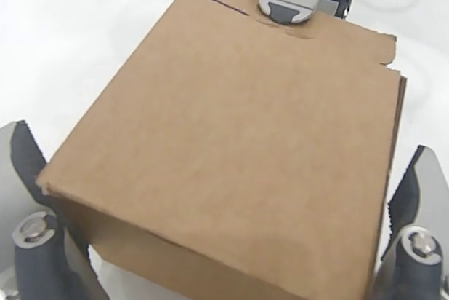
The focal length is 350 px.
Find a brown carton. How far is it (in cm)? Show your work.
Pixel: (243, 128)
Edges: (100, 94), (384, 205)
Size in the image = sqrt((384 - 100)^2 + (205 - 94)^2) = 305 px
Actual size: about 8.6 cm
Depth = focal length * actual size / size in the image = 350 * 8.6 / 305 = 9.9 cm
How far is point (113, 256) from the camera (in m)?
0.12
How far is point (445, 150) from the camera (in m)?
0.20
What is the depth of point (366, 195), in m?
0.09
